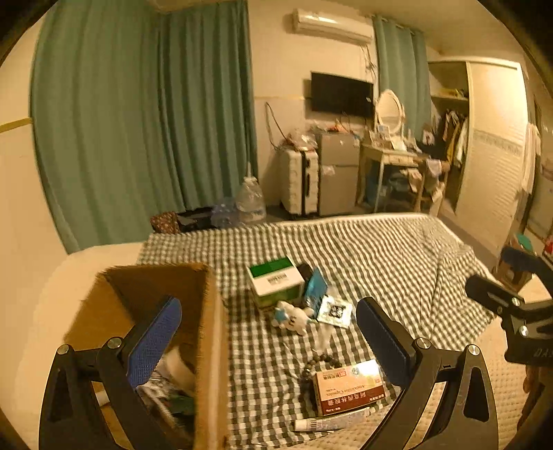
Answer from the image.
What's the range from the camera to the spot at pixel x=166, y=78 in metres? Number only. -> 1.44
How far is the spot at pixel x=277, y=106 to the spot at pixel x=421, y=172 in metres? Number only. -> 1.42
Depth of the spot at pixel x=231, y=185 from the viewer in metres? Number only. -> 2.12
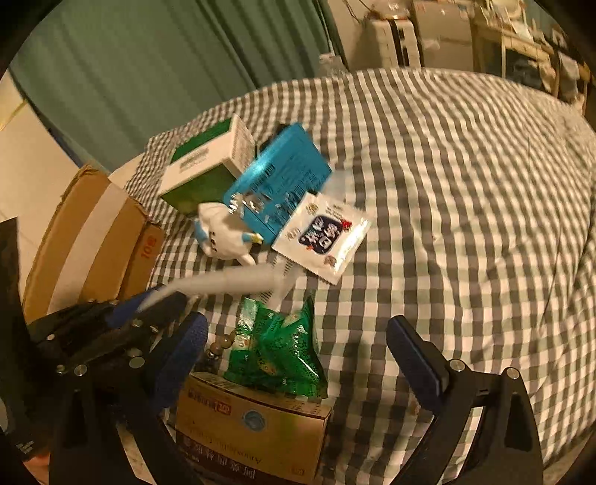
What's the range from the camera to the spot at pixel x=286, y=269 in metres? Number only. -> 0.18
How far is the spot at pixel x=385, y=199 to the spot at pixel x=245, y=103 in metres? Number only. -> 0.32
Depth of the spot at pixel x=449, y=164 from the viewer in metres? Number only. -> 0.18
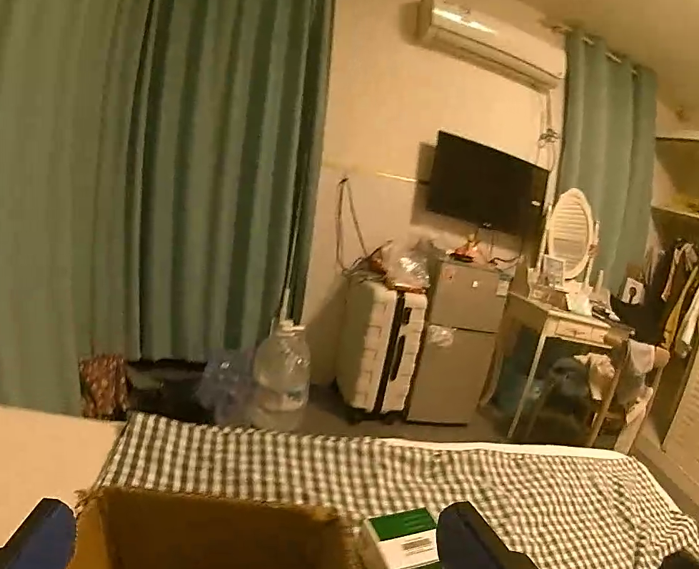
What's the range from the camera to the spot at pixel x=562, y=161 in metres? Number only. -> 2.33
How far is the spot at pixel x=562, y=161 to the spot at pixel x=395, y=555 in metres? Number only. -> 2.52
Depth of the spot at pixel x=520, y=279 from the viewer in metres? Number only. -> 2.28
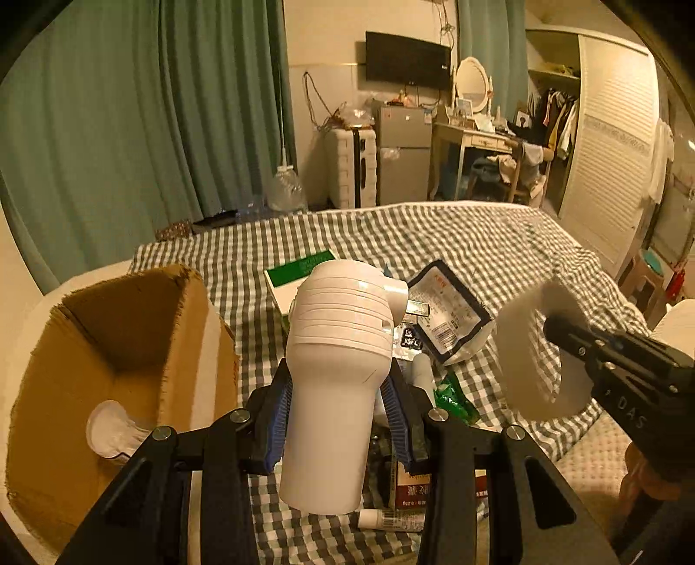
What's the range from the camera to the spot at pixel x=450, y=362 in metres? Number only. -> 0.28
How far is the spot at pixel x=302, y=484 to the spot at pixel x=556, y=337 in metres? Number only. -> 0.16
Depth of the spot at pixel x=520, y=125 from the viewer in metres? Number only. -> 1.68
